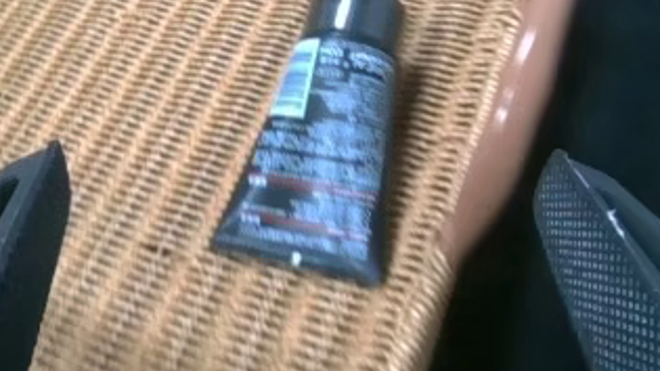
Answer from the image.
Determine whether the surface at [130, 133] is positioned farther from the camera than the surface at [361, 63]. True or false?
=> true
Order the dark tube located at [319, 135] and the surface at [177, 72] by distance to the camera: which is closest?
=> Pretty sure it's the dark tube located at [319, 135].
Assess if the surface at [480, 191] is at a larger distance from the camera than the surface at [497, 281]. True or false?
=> false
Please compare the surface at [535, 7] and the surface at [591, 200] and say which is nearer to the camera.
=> The surface at [591, 200], I think.
